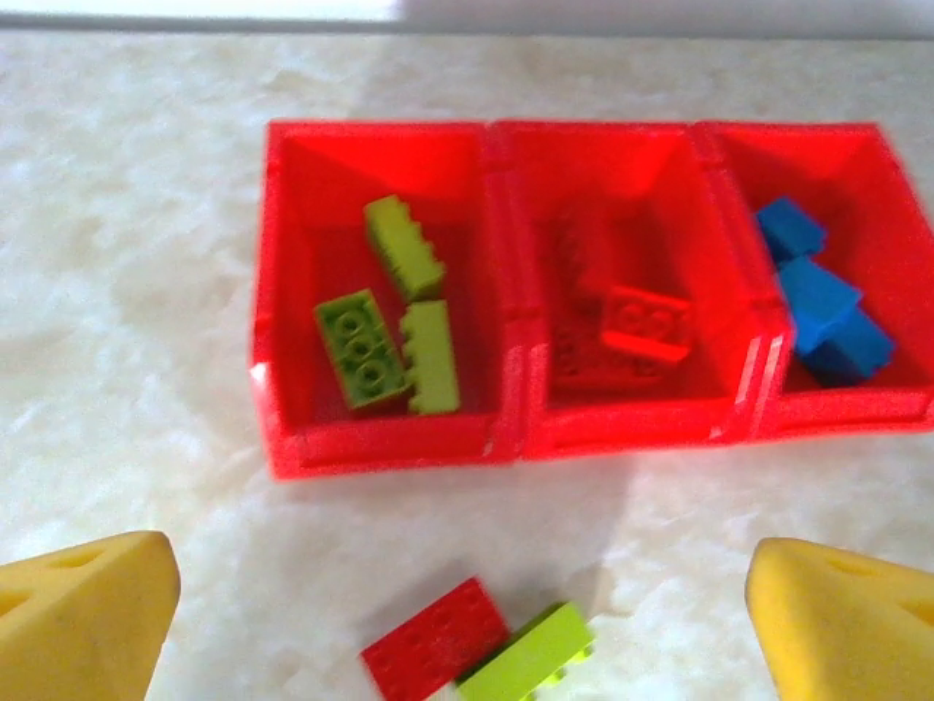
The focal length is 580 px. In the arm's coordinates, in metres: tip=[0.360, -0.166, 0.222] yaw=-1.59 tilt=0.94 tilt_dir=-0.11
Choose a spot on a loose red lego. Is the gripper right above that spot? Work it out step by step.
Loose red lego: at (435, 640)
Where the gripper would land: (405, 618)
Error right in the picture ≈ 0.013 m
Error up in the picture ≈ -0.009 m
Picture right, in the arm's axes = (cos(yaw), sin(yaw)) = (cos(-1.59), sin(-1.59)) = (-0.019, -1.000)
Picture up, in the arm's axes = (-sin(yaw), cos(yaw)) = (1.000, -0.019)
Move = error right * picture right + error up * picture up = 0.013 * (-0.019, -1.000) + (-0.009) * (1.000, -0.019) = (-0.009, -0.013) m
New position = tip + move = (0.360, -0.166) + (-0.009, -0.013) = (0.351, -0.179) m
Distance to move = sqrt((-0.009)^2 + (-0.013)^2) = 0.016 m
Lined up (within 0.02 m)? 0.016 < 0.02, so yes
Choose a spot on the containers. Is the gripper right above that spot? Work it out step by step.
Containers: at (504, 437)
Where the gripper would land: (405, 618)
Error right in the picture ≈ 0.042 m
Error up in the picture ≈ 0.080 m
Picture right, in the arm's axes = (cos(yaw), sin(yaw)) = (cos(-1.59), sin(-1.59)) = (-0.019, -1.000)
Picture up, in the arm's axes = (-sin(yaw), cos(yaw)) = (1.000, -0.019)
Move = error right * picture right + error up * picture up = 0.042 * (-0.019, -1.000) + 0.080 * (1.000, -0.019) = (0.079, -0.044) m
New position = tip + move = (0.360, -0.166) + (0.079, -0.044) = (0.439, -0.210) m
Distance to move = sqrt(0.079^2 + (-0.044)^2) = 0.090 m
Lined up (within 0.02 m)? 0.090 >= 0.02, so no
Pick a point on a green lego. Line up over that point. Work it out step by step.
Green lego: at (529, 654)
Where the gripper would land: (405, 618)
Error right in the picture ≈ 0.053 m
Error up in the picture ≈ -0.014 m
Picture right, in the arm's axes = (cos(yaw), sin(yaw)) = (cos(-1.59), sin(-1.59)) = (-0.019, -1.000)
Picture up, in the arm's axes = (-sin(yaw), cos(yaw)) = (1.000, -0.019)
Move = error right * picture right + error up * picture up = 0.053 * (-0.019, -1.000) + (-0.014) * (1.000, -0.019) = (-0.015, -0.053) m
New position = tip + move = (0.360, -0.166) + (-0.015, -0.053) = (0.345, -0.219) m
Distance to move = sqrt((-0.015)^2 + (-0.053)^2) = 0.055 m
Already lined up (within 0.02 m)? 0.055 >= 0.02, so no
